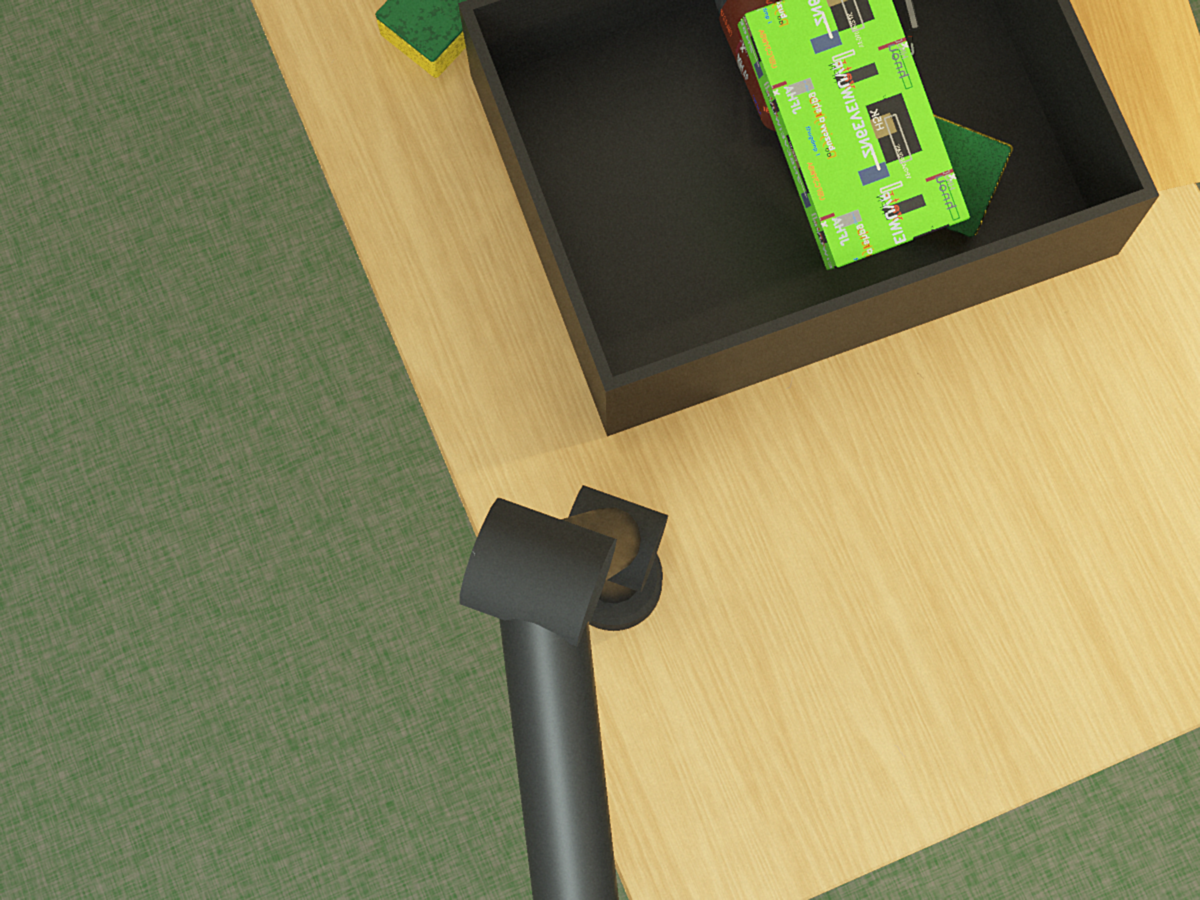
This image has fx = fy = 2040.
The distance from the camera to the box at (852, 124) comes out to 1.40 metres.
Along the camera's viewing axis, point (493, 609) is 0.92 metres out.
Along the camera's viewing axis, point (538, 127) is 1.53 metres out.
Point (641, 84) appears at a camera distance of 1.53 metres.
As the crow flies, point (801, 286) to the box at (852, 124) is 0.14 metres.
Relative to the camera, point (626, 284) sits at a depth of 1.49 metres.
